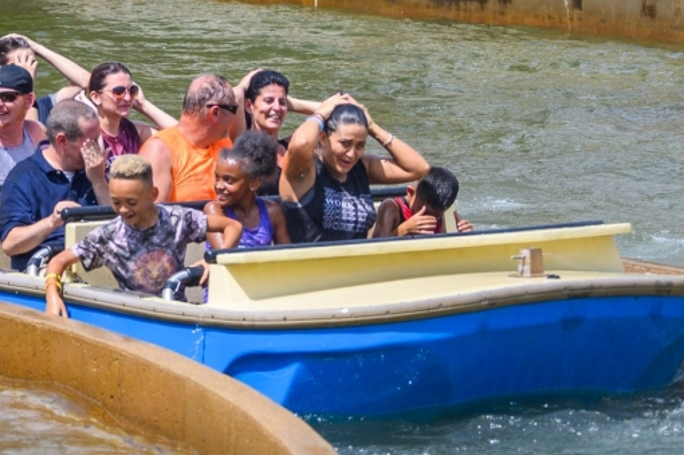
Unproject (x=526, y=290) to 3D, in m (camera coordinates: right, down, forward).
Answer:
(0.64, 0.22, 13.87)

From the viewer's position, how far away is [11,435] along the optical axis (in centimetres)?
1327

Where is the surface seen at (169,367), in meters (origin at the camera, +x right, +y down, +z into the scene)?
(-0.56, 0.45, 12.96)

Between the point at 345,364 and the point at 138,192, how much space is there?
1.06 m

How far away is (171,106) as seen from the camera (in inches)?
1045

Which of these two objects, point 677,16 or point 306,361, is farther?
point 677,16

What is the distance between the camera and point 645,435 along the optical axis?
14.1 meters

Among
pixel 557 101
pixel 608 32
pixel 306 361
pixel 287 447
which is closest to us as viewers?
pixel 287 447

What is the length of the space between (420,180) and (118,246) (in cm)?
178

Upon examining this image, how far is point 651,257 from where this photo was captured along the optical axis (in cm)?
1919

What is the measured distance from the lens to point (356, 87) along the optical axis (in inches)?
1111

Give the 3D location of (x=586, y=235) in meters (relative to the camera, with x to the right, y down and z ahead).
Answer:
(0.91, 0.03, 14.95)

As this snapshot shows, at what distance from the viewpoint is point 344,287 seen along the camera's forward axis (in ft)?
45.7

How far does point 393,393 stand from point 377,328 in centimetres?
32

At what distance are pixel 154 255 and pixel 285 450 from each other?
328 centimetres

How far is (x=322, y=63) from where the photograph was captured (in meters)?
30.1

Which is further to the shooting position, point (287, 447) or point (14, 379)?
point (14, 379)

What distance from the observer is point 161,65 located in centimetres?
2978

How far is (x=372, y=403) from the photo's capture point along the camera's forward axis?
1381cm

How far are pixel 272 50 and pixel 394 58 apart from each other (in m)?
1.16

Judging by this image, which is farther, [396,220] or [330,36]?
[330,36]

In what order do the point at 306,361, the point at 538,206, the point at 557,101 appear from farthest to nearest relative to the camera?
the point at 557,101
the point at 538,206
the point at 306,361

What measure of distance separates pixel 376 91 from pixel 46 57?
8.90 metres
